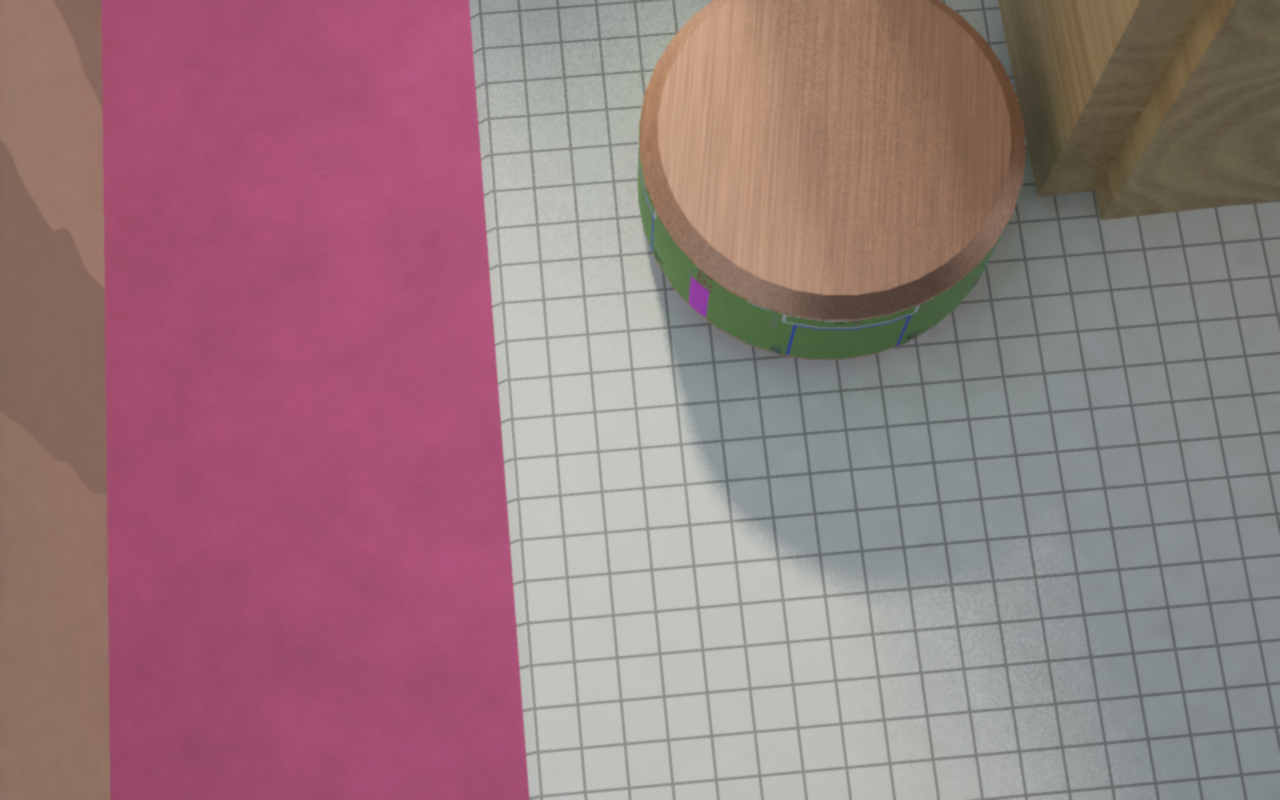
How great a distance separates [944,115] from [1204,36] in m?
0.07

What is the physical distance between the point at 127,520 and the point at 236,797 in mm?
209

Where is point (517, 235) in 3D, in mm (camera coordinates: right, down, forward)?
(-29, -38, 447)

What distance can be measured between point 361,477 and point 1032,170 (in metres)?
0.95

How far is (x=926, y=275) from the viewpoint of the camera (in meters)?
0.41

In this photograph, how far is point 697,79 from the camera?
1.380 feet

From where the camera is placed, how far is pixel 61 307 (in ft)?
4.13

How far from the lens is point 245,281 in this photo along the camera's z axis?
1.39 metres

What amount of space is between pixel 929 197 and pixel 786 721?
117mm

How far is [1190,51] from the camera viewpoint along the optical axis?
0.38 metres

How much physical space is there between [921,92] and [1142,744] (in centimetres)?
14.9

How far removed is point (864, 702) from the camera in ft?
1.36

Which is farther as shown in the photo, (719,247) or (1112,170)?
(1112,170)

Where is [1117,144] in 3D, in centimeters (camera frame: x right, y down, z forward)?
(10.6, -5.6, 42.4)

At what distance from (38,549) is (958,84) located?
86.8 centimetres

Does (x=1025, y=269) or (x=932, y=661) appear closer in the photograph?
(x=932, y=661)

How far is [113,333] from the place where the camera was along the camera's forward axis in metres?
1.37

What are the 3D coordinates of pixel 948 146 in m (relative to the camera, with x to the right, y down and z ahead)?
(0.067, -0.055, 0.416)

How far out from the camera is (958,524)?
0.43 meters

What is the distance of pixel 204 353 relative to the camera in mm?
1371
